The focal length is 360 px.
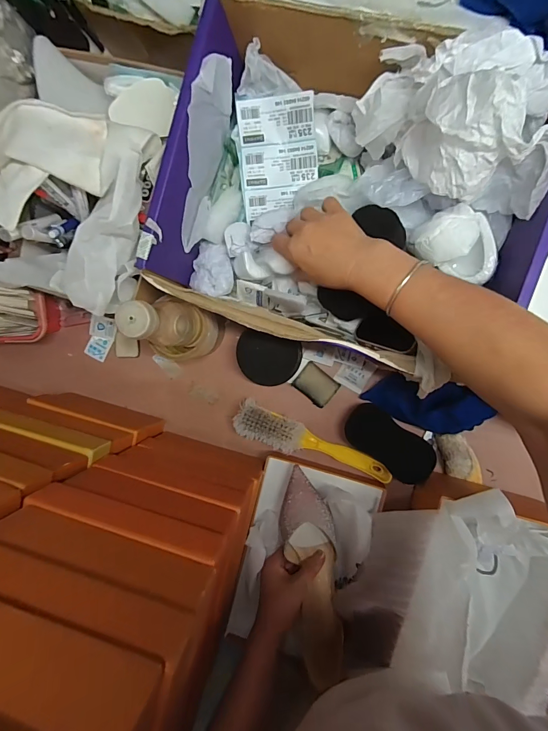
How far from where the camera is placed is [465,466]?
0.487m

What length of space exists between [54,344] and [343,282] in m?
0.491

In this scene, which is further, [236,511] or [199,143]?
[199,143]

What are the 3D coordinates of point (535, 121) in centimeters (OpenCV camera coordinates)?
(27.4, -25.5, 37.3)

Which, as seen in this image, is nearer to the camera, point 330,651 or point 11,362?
point 330,651

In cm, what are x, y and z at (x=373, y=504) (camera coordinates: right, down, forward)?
(14.5, 20.1, 51.6)

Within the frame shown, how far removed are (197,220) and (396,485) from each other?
1.505 ft

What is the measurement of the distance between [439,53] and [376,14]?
0.076 meters

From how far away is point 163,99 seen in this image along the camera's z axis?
1.456 ft

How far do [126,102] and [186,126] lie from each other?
131 millimetres

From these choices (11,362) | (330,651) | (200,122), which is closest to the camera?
(200,122)

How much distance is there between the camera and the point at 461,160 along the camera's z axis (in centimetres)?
32.7

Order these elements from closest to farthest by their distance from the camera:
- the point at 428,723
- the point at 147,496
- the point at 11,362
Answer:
1. the point at 428,723
2. the point at 147,496
3. the point at 11,362

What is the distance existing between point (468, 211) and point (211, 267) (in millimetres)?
315

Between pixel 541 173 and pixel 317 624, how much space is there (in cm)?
59.1

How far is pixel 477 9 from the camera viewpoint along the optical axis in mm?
460

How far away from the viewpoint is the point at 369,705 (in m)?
0.296

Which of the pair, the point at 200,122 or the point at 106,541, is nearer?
the point at 106,541

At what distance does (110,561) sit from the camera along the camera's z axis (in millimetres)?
255

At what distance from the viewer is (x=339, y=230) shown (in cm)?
36.2

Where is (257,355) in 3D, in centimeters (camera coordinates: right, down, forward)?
(-2.4, -1.4, 52.2)

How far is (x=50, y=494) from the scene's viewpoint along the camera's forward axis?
31.4 centimetres

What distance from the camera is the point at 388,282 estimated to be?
0.327m
